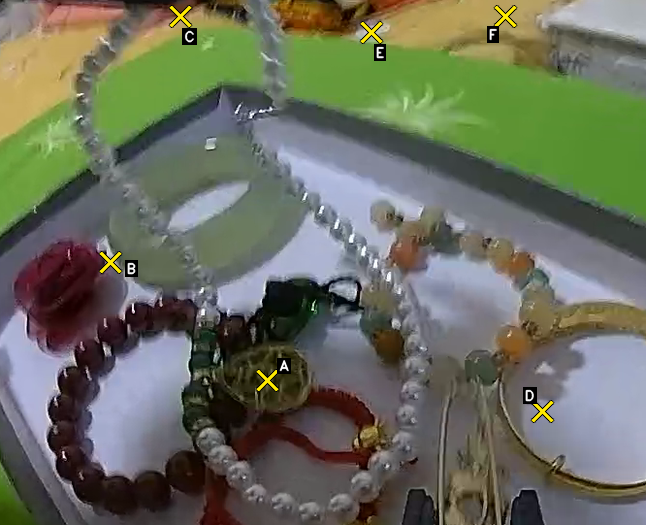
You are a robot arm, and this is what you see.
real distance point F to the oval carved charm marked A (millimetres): 826
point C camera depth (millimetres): 1193
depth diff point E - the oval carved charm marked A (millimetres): 691
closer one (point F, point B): point B
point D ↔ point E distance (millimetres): 811
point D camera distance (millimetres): 148
